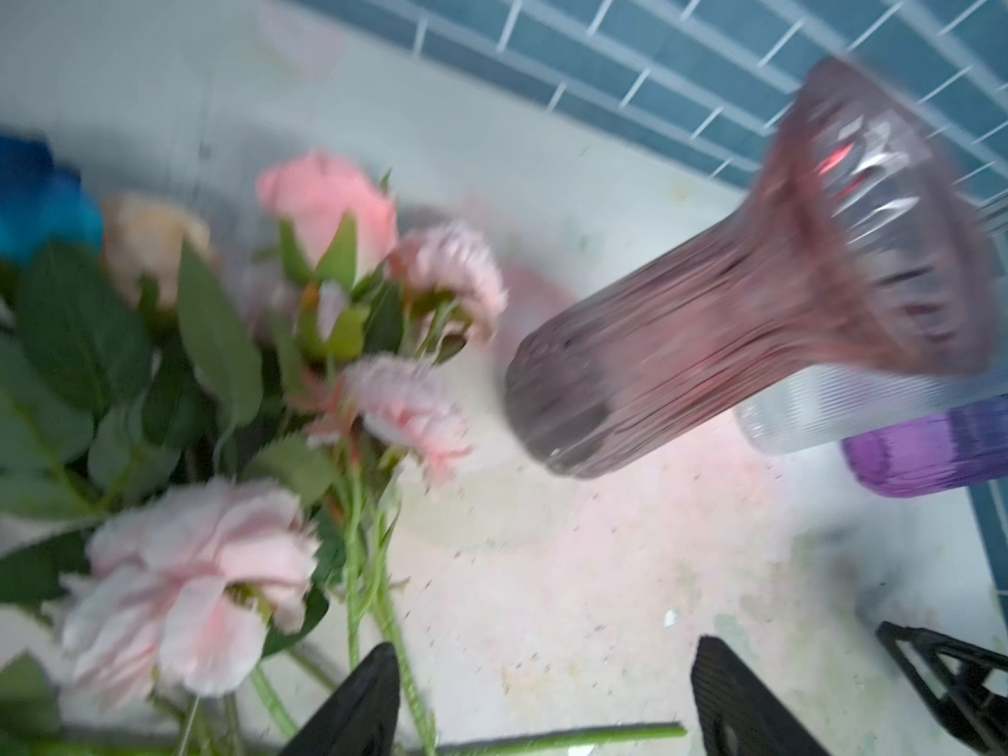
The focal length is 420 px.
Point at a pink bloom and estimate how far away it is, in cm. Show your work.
Location: (316, 187)
Edges: (298, 237), (368, 179)
Apparent size = sqrt((368 - 298)**2 + (237 - 179)**2) = 91 px
Real size ~ 4.6 cm
Distance from the camera = focal length * real size / apparent size = 420 * 4.6 / 91 = 21.2 cm
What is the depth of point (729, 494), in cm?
38.2
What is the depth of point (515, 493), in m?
0.29
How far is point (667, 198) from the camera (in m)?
0.46
